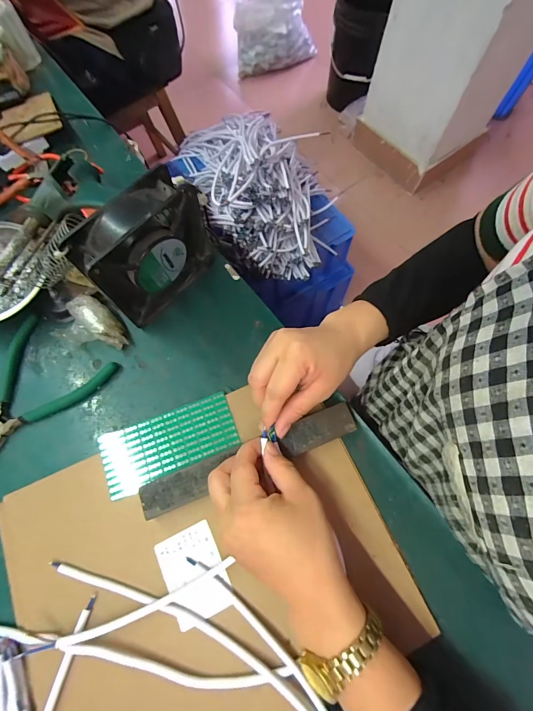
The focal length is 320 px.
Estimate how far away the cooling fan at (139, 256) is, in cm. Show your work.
Edge pixels: (95, 286), (196, 190)
True span ~ 14.0 cm
Apparent span = sqrt((196 - 95)**2 + (286 - 190)**2) = 139 px
Distance from the camera = focal length * true span / apparent span = 320 * 14.0 / 139 = 32.2 cm
